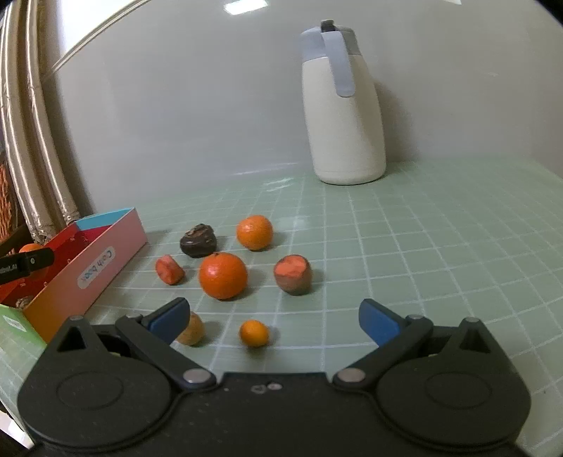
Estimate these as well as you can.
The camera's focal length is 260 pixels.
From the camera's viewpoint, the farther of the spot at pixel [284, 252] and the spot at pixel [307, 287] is the spot at pixel [284, 252].
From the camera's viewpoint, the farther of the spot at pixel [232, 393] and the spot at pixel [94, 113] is the spot at pixel [94, 113].
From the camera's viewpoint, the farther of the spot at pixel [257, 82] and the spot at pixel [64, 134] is the spot at pixel [64, 134].
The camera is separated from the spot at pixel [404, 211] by 0.291 metres.
